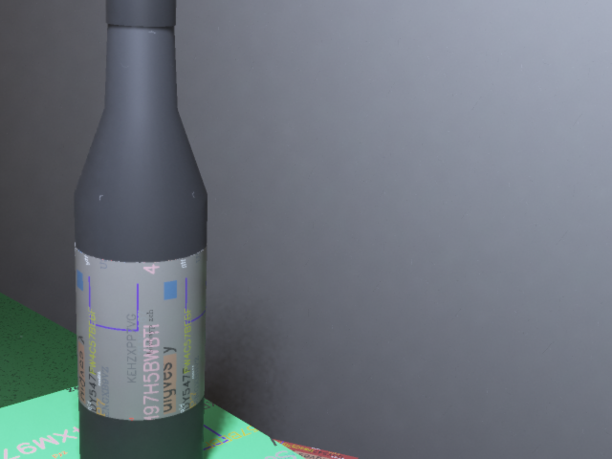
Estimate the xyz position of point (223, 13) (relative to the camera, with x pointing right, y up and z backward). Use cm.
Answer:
(-6.4, 16.6, -74.0)

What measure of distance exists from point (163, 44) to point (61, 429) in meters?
0.22

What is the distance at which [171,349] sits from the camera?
0.43 metres

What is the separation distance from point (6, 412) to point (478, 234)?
0.30m

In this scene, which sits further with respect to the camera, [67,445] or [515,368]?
[515,368]

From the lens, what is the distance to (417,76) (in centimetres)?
61.6

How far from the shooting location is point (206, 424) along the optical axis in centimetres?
51.8

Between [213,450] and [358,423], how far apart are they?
0.23 m

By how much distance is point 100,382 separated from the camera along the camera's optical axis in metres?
0.43

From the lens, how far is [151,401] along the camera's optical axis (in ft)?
1.42

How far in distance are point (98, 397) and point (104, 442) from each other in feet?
0.07

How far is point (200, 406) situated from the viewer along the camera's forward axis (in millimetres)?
457

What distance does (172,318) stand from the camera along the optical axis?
0.43 m

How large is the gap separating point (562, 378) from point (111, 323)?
28.9 cm

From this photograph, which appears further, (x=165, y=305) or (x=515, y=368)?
(x=515, y=368)

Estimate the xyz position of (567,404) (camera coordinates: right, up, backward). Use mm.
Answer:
(157, -105, -577)

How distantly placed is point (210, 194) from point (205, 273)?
349 mm

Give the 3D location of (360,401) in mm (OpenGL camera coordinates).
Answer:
(40, -126, -702)

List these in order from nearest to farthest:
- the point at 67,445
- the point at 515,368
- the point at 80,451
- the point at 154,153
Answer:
the point at 154,153 → the point at 80,451 → the point at 67,445 → the point at 515,368

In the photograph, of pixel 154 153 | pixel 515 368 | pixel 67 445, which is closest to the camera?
pixel 154 153

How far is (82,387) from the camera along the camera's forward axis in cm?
44.4

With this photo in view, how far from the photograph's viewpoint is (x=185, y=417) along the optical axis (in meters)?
0.45
